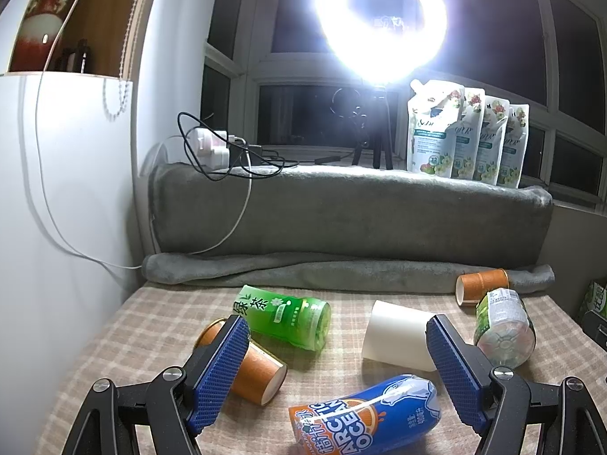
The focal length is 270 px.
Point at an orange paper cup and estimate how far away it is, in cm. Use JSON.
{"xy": [472, 287], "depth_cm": 40.4}
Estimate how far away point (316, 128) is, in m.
1.148
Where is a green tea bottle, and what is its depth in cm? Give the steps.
Pixel: (297, 321)
Edge pixels: (275, 337), (286, 295)
Span in the image = sqrt((286 - 275)^2 + (337 - 295)^2) = 43 px
True span ≈ 5.2 cm
Depth = focal length * true span / span in the image = 270 * 5.2 / 43 = 32.7 cm
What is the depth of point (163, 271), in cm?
41.0
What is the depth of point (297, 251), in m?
0.480
